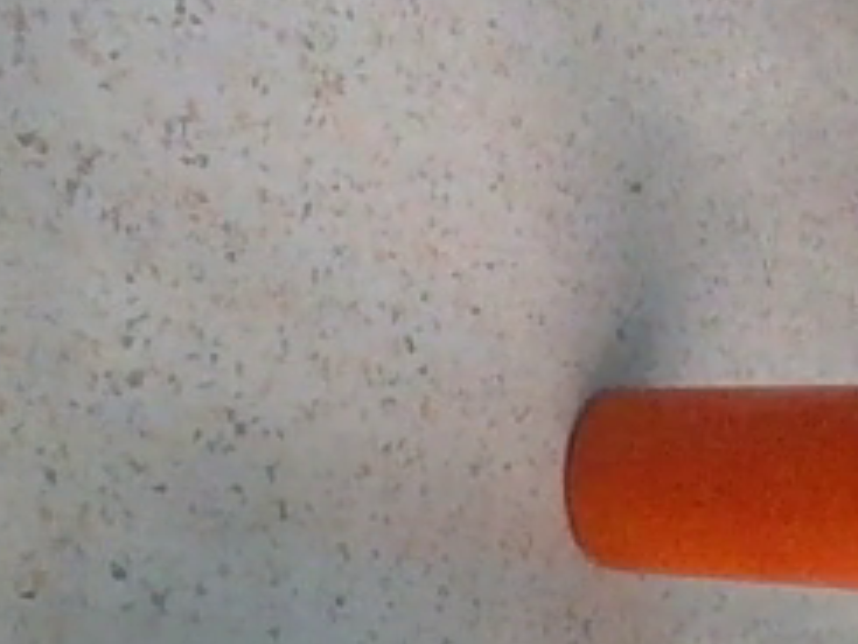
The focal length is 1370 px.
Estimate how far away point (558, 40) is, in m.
0.365
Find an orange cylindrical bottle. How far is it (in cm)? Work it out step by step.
Position in the image: (856, 488)
Edges: (799, 581), (804, 389)
Span in the image = √((804 − 799)² + (581 − 389)²) = 192 px
True span ≈ 4.8 cm
Depth = focal length × true span / span in the image = 1370 × 4.8 / 192 = 34.2 cm
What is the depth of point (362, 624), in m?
0.304
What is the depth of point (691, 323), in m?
0.433
